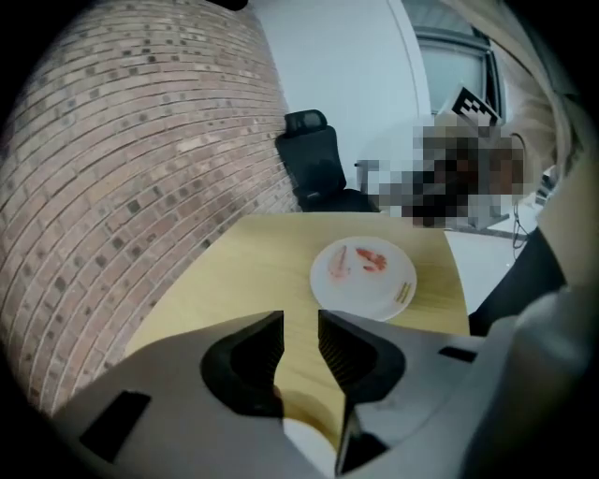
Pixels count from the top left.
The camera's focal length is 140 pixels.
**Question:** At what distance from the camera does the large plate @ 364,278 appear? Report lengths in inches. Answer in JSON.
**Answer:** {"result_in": 7.6}

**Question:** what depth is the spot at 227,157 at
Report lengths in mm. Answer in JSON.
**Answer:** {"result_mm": 613}

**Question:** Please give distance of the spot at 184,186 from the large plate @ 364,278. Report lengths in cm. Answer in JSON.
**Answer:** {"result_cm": 68.4}

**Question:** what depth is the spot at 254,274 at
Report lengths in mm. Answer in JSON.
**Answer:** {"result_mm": 268}

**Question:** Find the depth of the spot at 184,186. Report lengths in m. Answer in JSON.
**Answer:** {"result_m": 0.455}

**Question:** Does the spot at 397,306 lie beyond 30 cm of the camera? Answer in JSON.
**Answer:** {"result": false}

